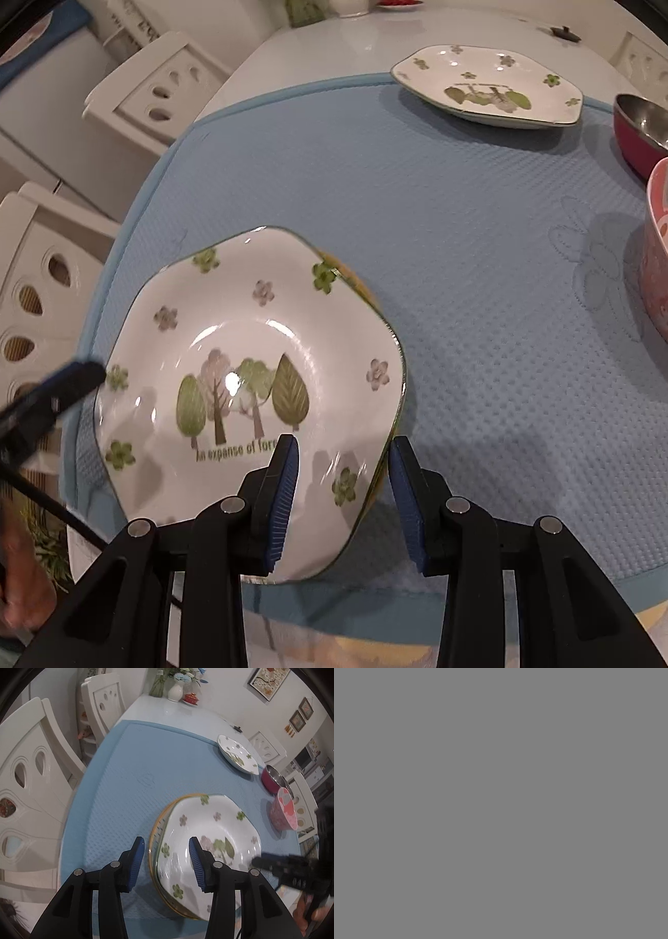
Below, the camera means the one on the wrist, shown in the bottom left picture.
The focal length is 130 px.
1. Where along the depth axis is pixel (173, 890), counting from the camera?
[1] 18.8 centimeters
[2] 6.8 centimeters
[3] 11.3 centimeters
3
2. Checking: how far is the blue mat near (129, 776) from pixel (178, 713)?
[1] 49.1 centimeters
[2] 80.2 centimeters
1
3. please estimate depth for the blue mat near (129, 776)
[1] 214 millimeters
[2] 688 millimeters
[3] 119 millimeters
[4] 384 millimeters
1
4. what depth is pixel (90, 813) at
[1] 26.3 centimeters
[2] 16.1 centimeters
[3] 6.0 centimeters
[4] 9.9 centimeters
2
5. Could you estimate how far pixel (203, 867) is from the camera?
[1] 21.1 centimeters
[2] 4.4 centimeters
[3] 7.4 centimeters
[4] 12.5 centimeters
3
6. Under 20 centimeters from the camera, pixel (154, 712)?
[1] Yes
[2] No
2
